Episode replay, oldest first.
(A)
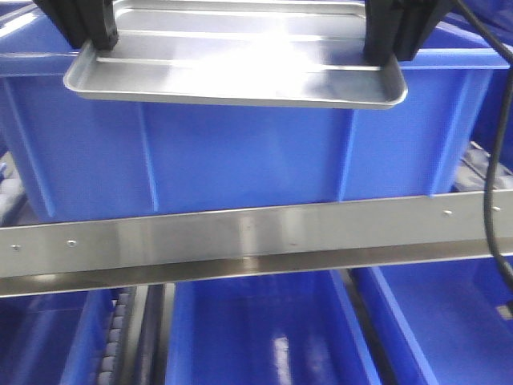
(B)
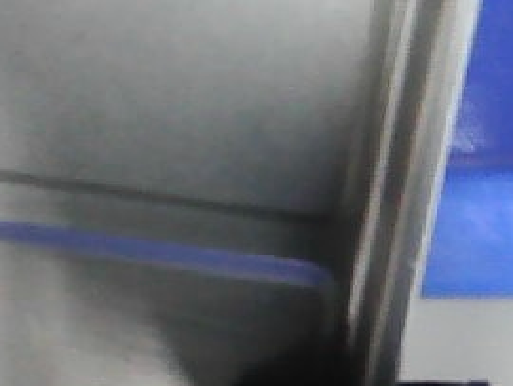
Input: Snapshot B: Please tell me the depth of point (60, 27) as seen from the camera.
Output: It's 11.2 centimetres away.
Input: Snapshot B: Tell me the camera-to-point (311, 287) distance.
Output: It's about 11.7 centimetres away.
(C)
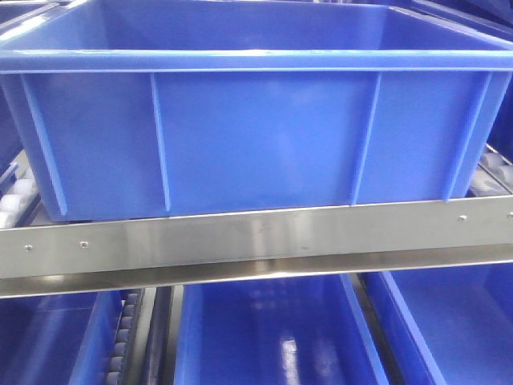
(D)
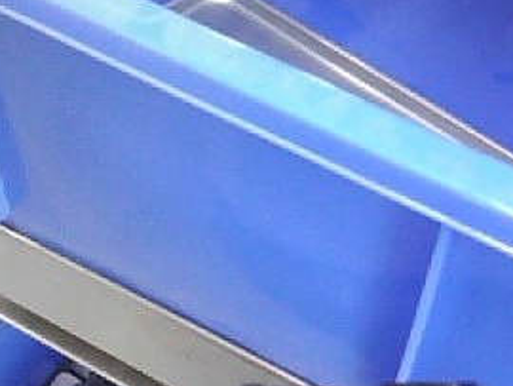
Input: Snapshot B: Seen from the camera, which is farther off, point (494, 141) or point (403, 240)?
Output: Point (494, 141) is further.
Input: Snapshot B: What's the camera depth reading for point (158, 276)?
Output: 11.9 centimetres, roughly.
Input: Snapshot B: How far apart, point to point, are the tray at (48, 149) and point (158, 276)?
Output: About 2.0 centimetres apart.
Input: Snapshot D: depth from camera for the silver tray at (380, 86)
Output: The depth is 52.5 centimetres.
